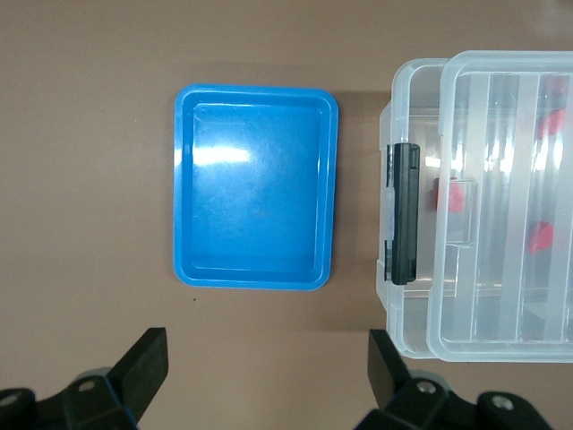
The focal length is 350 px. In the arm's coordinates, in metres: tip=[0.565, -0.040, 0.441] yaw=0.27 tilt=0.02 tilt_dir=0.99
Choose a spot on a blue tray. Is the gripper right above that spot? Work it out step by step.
Blue tray: at (253, 192)
Spot straight below the gripper: (279, 236)
Error right in the picture ~ -0.043 m
Error up in the picture ~ 0.078 m
Picture right, in the arm's axes = (cos(yaw), sin(yaw)) = (cos(0.27), sin(0.27)) = (0.964, 0.267)
Picture up, in the arm's axes = (-sin(yaw), cos(yaw)) = (-0.267, 0.964)
Move = error right * picture right + error up * picture up = -0.043 * (0.964, 0.267) + 0.078 * (-0.267, 0.964) = (-0.062, 0.064) m
New position = tip + move = (0.565, -0.040) + (-0.062, 0.064) = (0.503, 0.024) m
Distance to move = sqrt((-0.062)**2 + 0.064**2) = 0.089 m
Lined up (within 0.02 m)? 0.089 >= 0.02, so no
